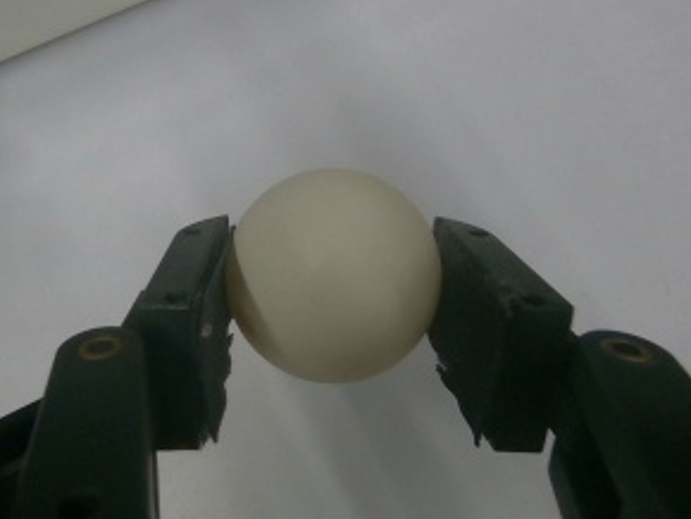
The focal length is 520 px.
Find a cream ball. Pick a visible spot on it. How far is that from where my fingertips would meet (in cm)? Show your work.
Where the fingertips would meet: pixel (318, 263), depth ~ 11.2 cm
Cream ball: pixel (334, 277), depth ~ 7.4 cm
Ahead = object depth - fingertip depth = 7.4 - 11.2 = -3.8 cm
Right of the fingertips ~ -0.1 cm
Down from the fingertips ~ 0.0 cm
Total distance = sqrt(ahead**2 + right**2 + down**2) = sqrt((-3.8)**2 + (-0.1)**2 + 0.0**2) = 3.8 cm
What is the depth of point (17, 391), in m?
0.184
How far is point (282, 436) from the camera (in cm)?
18.7
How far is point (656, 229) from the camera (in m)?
0.216
